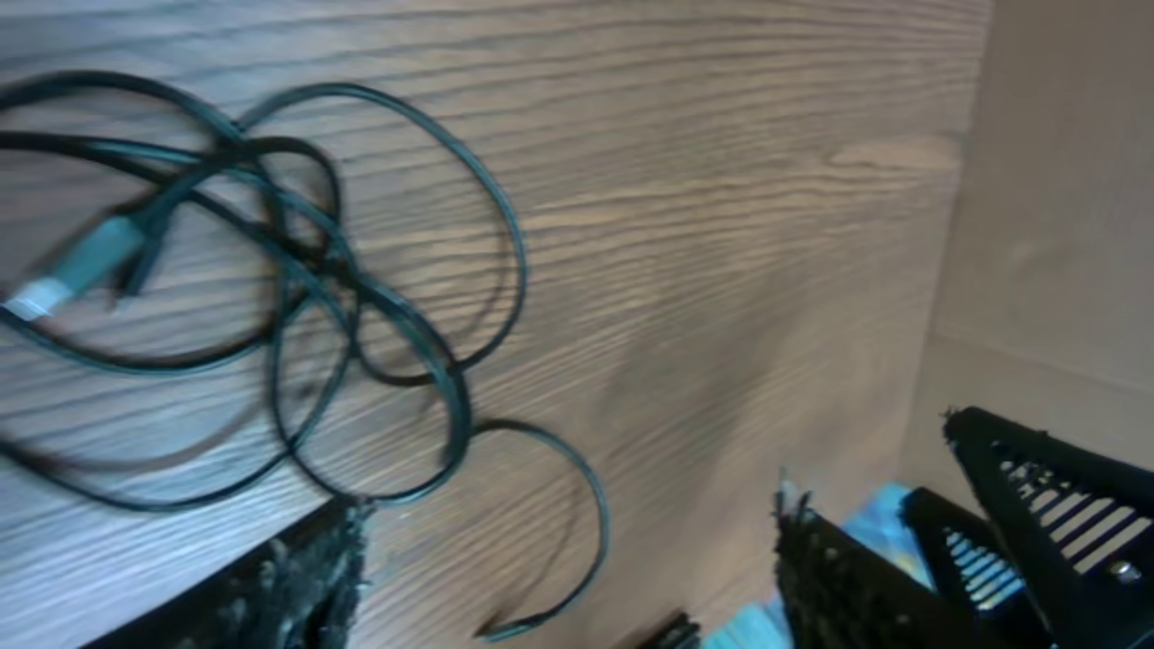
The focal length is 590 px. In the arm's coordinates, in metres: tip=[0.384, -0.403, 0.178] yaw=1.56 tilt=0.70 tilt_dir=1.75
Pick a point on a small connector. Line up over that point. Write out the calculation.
Small connector: at (105, 246)
Spot straight below the gripper: (278, 290)
Gap right in the image: about -0.050 m
Gap up in the image: about 0.023 m
Image right, in the arm's axes = (cos(yaw), sin(yaw)) = (cos(1.56), sin(1.56)) = (0.011, 1.000)
Image up, in the arm's axes = (-sin(yaw), cos(yaw)) = (-1.000, 0.011)
Move = gap right * image right + gap up * image up = -0.050 * (0.011, 1.000) + 0.023 * (-1.000, 0.011) = (-0.024, -0.050) m
Target = tip + move = (0.384, -0.403) + (-0.024, -0.050) = (0.360, -0.453) m
Length of the move = sqrt((-0.024)^2 + (-0.050)^2) = 0.055 m
Lined up before the move (within 0.02 m)? 0.055 >= 0.02, so no
